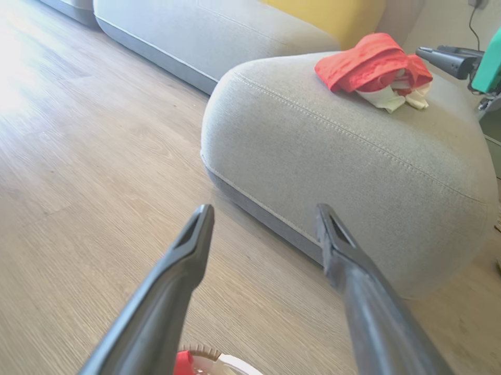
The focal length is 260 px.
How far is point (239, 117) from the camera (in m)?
0.492
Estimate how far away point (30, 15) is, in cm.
126.1
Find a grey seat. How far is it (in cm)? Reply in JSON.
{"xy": [336, 150], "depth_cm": 42.3}
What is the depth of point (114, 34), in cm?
120.3
